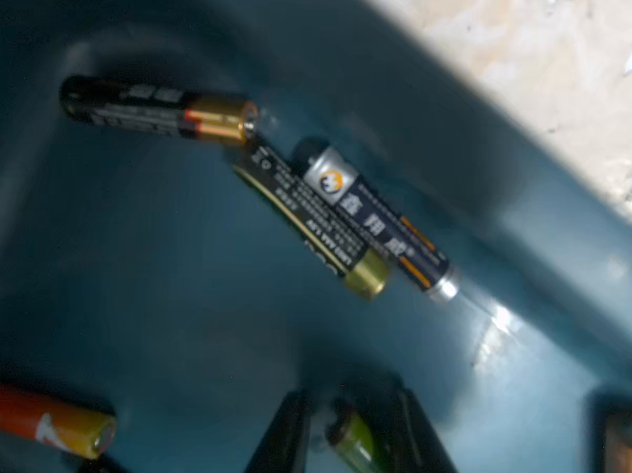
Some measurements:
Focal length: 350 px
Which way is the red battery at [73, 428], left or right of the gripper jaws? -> left
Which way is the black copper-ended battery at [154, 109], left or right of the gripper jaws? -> left
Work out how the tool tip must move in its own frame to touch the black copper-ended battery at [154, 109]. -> left by 46 mm; up by 70 mm; forward by 19 mm
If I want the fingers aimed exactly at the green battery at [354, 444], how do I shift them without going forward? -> left by 1 mm; down by 6 mm
